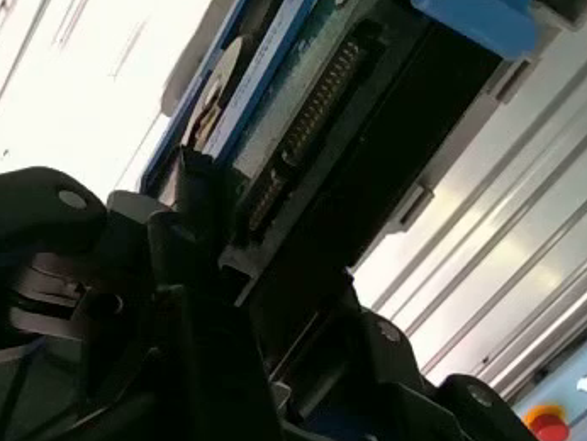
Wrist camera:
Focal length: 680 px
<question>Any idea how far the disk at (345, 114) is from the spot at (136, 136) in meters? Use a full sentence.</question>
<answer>Measured point to point, the disk at (345, 114) and the spot at (136, 136) are 0.393 meters apart.</answer>
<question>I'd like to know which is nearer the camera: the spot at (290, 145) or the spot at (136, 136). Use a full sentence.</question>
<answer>Between the spot at (290, 145) and the spot at (136, 136), the lens is nearest to the spot at (290, 145).</answer>
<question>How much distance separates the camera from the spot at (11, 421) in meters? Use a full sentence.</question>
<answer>The spot at (11, 421) has a depth from the camera of 1.467 meters.</answer>
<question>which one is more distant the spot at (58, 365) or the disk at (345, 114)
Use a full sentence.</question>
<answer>Of the spot at (58, 365) and the disk at (345, 114), the camera is farther from the spot at (58, 365).</answer>
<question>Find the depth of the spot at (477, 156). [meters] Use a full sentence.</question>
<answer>The camera sees the spot at (477, 156) at a depth of 0.522 meters.</answer>
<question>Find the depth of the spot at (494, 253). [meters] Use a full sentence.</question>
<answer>In this image, the depth of the spot at (494, 253) is roughly 0.563 meters.</answer>
